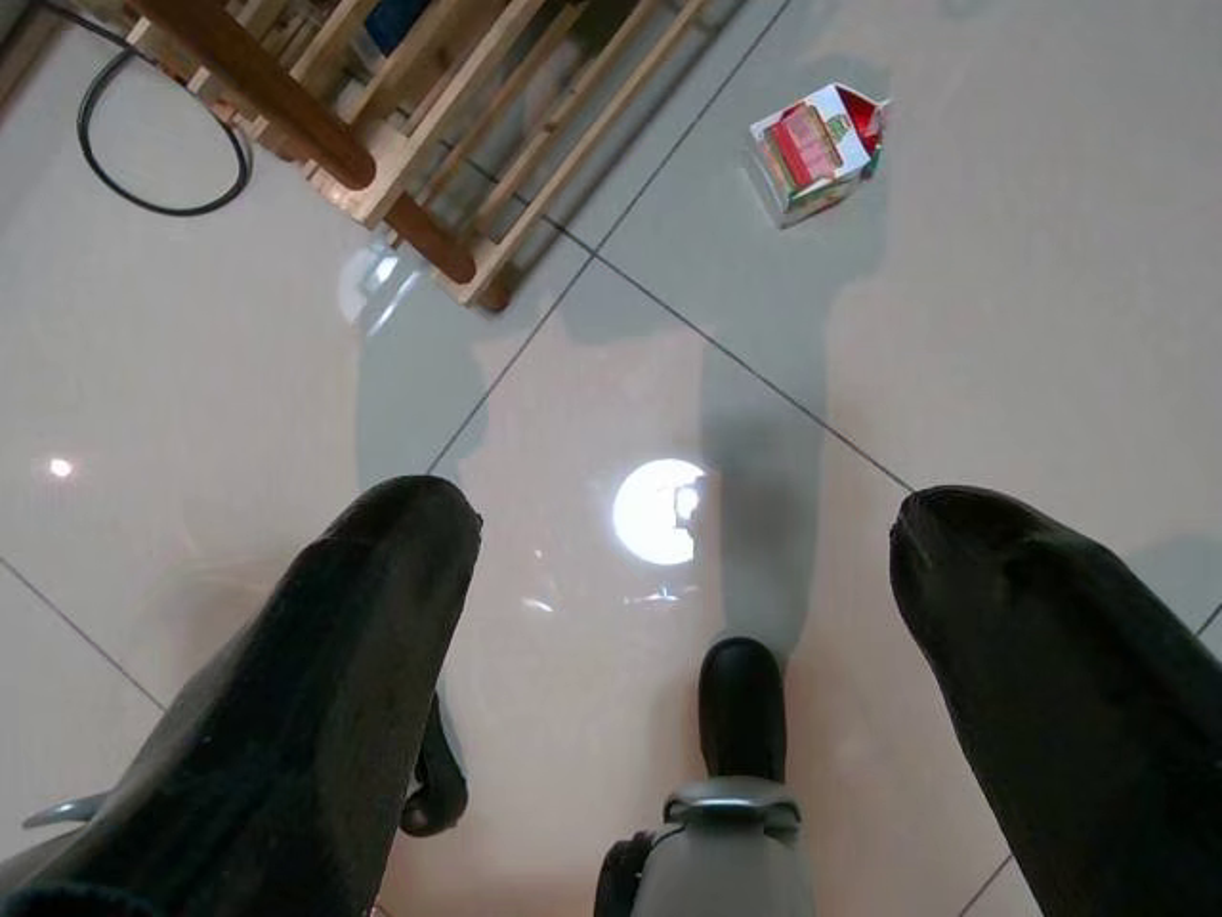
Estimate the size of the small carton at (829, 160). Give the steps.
Physical size ≈ 8.4 cm
Opposite edges: (798, 100), (847, 193)
Size in pixels = √((847 − 798)² + (193 − 100)²) = 105 px
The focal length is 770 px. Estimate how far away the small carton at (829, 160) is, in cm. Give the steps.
Depth = focal length × physical size / size in pixels = 770 × 8.4 / 105 = 61.6 cm
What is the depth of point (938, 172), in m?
0.65
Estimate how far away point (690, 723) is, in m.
0.67
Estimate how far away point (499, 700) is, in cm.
67.8
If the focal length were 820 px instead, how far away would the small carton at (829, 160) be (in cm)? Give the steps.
Depth = focal length × physical size / size in pixels = 820 × 8.4 / 105 = 65.6 cm
